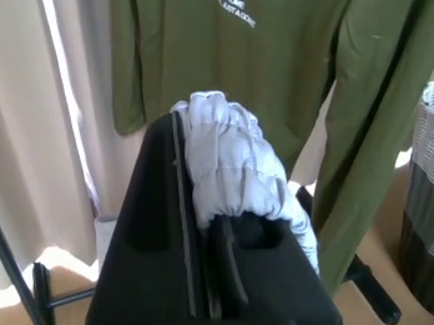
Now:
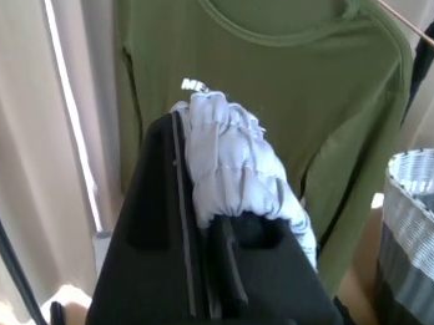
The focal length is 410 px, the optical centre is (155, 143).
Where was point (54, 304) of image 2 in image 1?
[37, 266]
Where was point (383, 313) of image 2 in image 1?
[411, 271]
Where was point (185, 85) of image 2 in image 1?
out of view
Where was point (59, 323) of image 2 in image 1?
[42, 286]
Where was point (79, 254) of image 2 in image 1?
[64, 207]
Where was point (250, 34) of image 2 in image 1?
out of view
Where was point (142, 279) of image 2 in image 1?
on the gripper
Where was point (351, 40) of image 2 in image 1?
out of view
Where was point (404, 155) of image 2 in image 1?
out of view
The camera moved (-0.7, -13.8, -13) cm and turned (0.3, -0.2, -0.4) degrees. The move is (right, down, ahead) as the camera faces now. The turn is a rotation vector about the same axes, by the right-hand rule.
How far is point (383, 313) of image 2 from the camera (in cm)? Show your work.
Same point in image 1: (411, 271)
Lens distortion: too large to triangulate
Depth by eye ≈ 101.3 cm
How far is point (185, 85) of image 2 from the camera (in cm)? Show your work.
Same point in image 1: out of view, so can't triangulate
Depth by eye ≈ 59.1 cm
